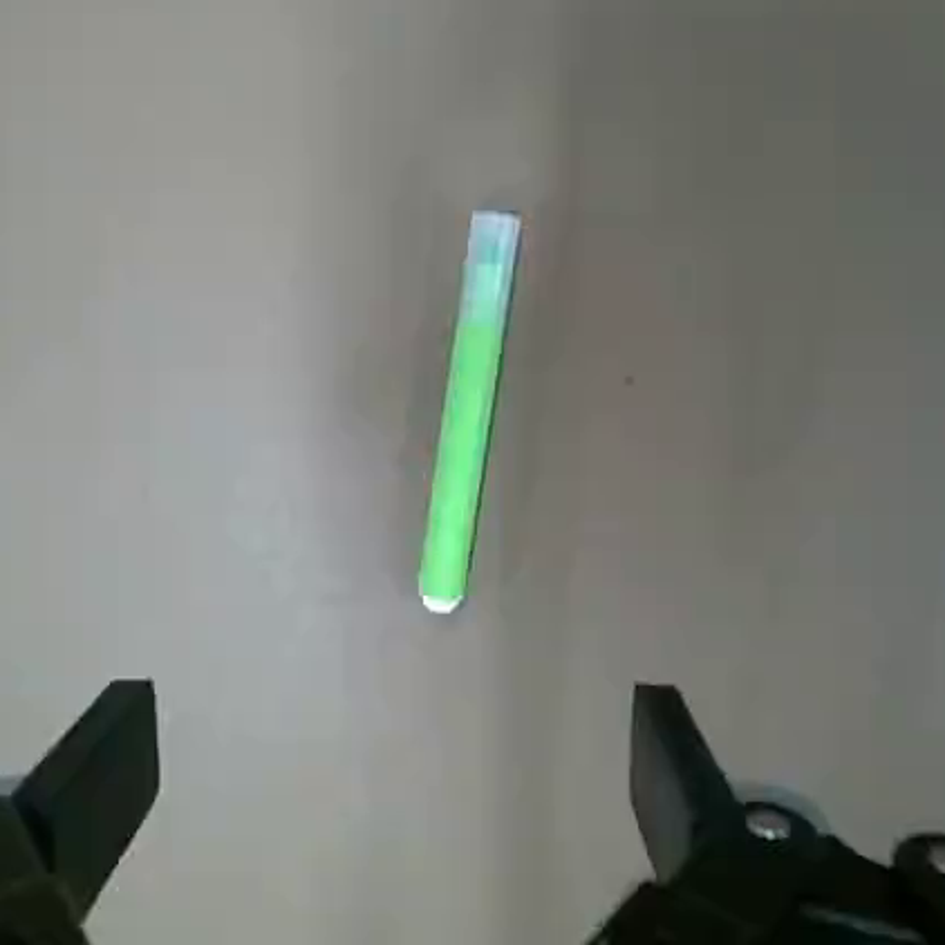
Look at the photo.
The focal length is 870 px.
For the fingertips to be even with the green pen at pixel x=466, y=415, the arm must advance 13 cm.
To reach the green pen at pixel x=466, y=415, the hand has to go right.
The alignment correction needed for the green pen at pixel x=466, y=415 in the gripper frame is 1 cm to the right and 4 cm up.
